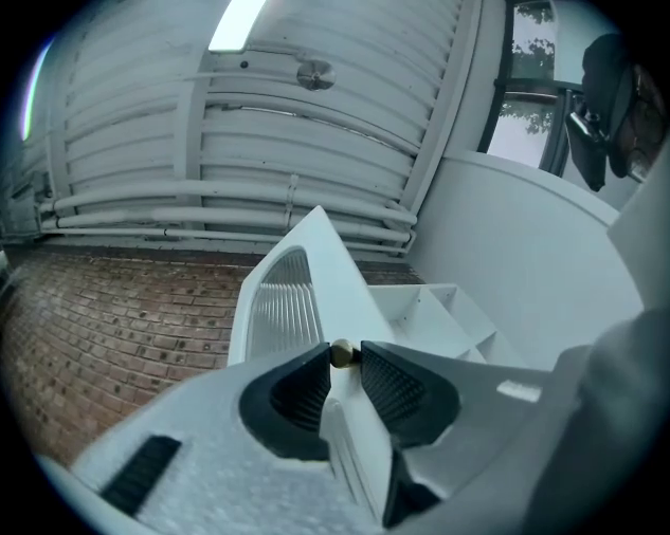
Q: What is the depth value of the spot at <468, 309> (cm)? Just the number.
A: 66.4
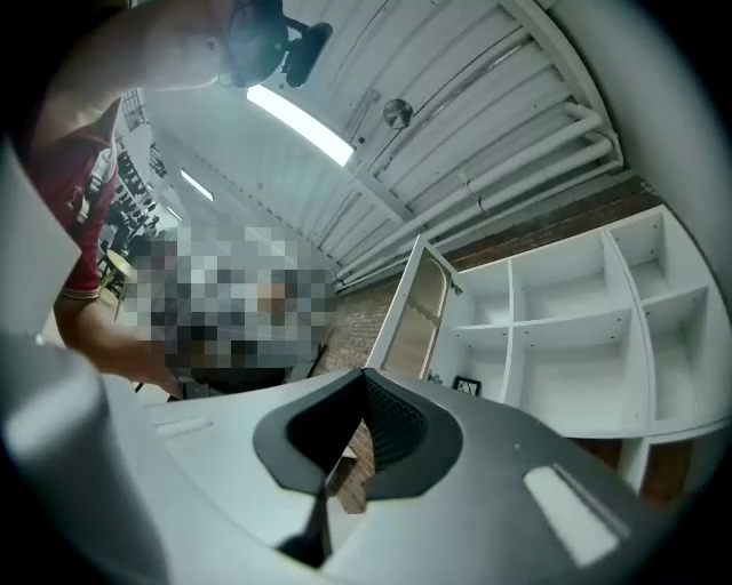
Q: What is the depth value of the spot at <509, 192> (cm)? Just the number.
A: 83.5
